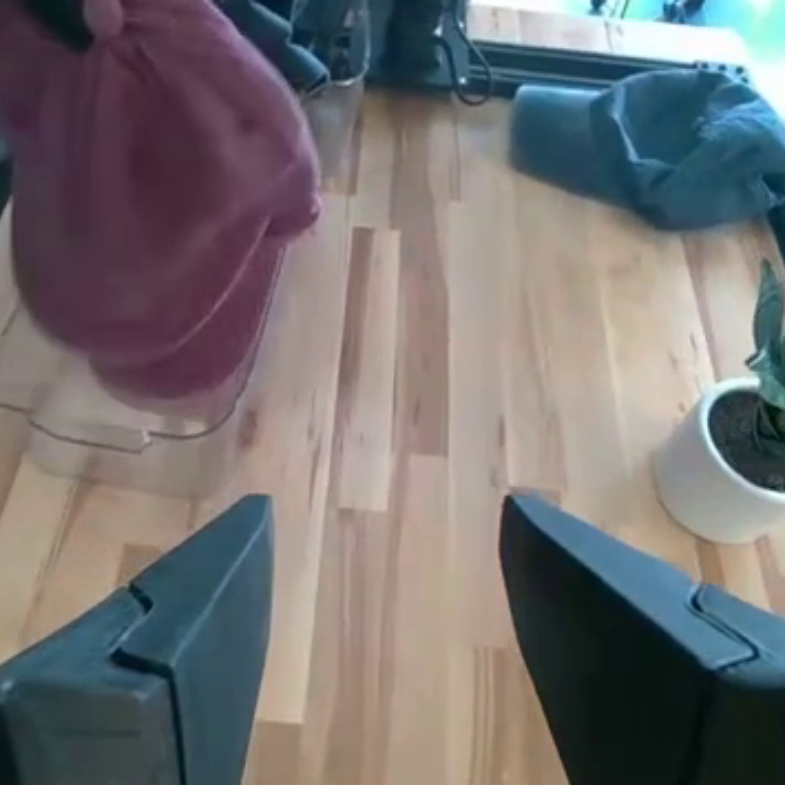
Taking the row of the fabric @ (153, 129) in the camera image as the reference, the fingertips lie below it.
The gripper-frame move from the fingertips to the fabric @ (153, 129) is 9 cm to the left, 6 cm up and 24 cm forward.
